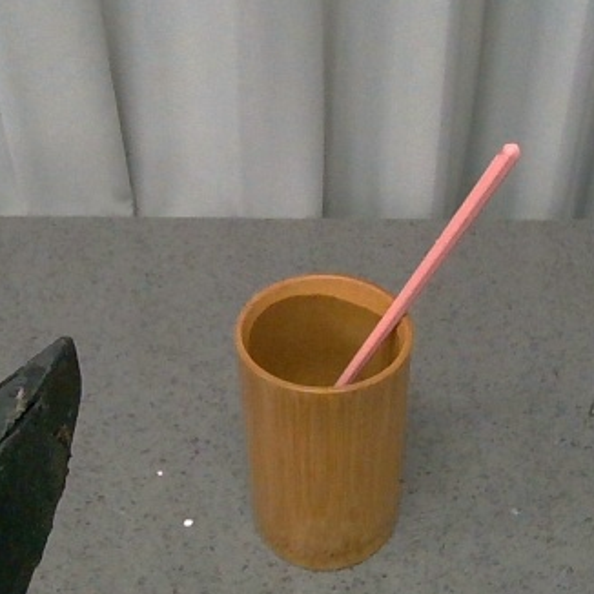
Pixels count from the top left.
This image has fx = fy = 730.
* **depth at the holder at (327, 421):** 31.2 cm
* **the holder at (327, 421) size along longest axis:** 14.9 cm
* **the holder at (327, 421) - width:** 7.4 cm
